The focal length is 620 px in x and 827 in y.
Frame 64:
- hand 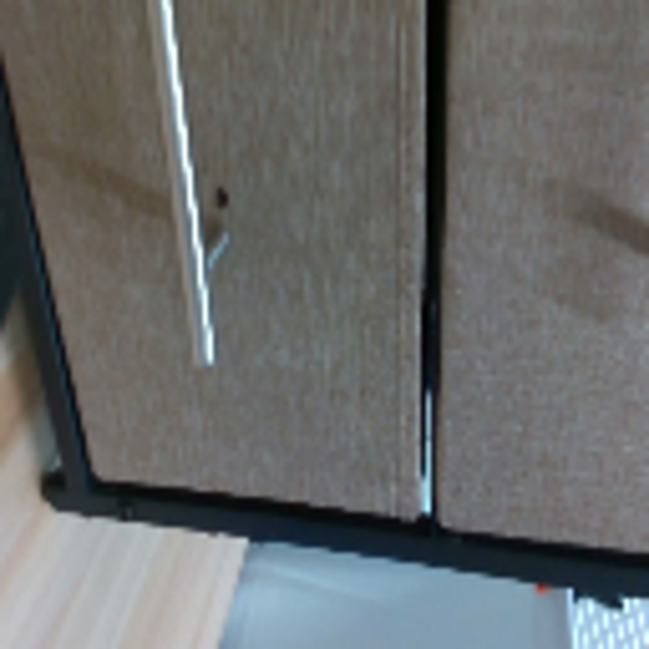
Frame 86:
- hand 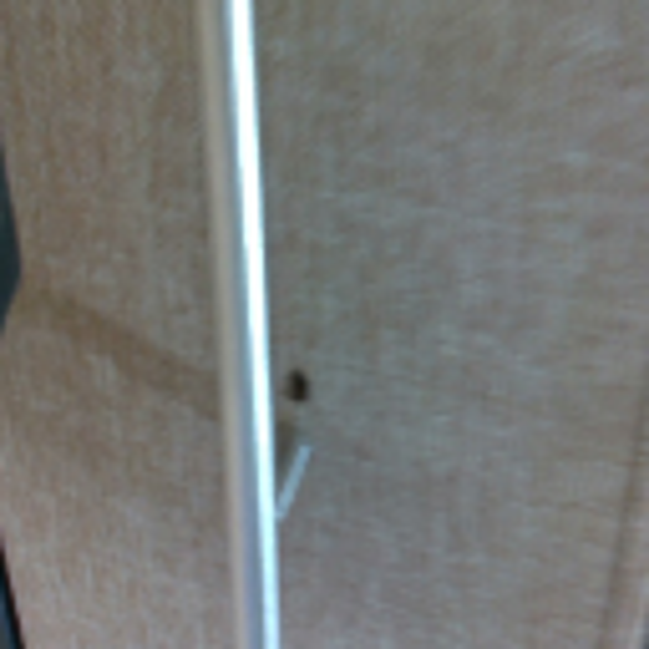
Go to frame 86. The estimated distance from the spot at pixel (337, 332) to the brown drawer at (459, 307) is 3.0 cm.
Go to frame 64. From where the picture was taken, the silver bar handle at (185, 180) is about 27.7 cm away.
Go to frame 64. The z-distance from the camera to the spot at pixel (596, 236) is 26.3 cm.
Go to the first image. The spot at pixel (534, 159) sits 25.7 cm from the camera.
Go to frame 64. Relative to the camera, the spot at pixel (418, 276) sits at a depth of 28.7 cm.
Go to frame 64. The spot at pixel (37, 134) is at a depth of 30.0 cm.
